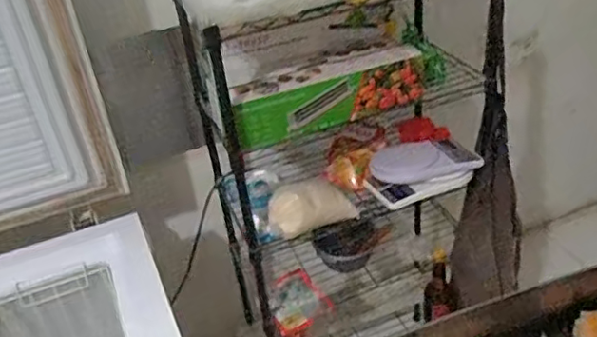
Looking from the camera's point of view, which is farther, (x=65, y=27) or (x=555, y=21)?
(x=555, y=21)

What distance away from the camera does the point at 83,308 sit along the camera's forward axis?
3.751ft

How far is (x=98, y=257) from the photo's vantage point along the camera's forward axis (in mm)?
1134

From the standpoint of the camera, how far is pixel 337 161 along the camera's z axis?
130.6cm

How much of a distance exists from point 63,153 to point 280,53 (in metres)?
0.441

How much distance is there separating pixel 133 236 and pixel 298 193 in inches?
12.37

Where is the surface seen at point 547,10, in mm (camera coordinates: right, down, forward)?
(793, -502, 1880)

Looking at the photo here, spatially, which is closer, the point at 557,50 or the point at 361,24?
the point at 361,24

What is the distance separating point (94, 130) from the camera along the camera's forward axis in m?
1.082

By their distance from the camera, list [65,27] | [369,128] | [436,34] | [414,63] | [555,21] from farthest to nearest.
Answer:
[555,21] → [436,34] → [369,128] → [414,63] → [65,27]

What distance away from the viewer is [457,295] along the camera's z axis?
55.64 inches

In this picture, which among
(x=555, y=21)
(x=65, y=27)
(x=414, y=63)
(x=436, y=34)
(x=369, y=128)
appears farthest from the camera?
(x=555, y=21)

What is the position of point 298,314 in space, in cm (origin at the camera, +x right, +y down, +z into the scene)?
(-0.1, 30.7, 124.0)

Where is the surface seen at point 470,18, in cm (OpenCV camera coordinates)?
(41.4, -36.2, 142.4)

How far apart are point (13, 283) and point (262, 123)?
1.866 feet

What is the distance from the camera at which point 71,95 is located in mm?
1033

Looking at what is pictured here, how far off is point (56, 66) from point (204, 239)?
24.72 inches

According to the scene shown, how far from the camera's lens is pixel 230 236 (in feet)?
4.746

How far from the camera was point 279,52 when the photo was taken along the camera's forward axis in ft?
3.683

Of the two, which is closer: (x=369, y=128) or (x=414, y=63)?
(x=414, y=63)

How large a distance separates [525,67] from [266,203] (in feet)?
3.020

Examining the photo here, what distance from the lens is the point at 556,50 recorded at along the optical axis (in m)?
1.966

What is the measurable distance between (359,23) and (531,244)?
123.4 cm
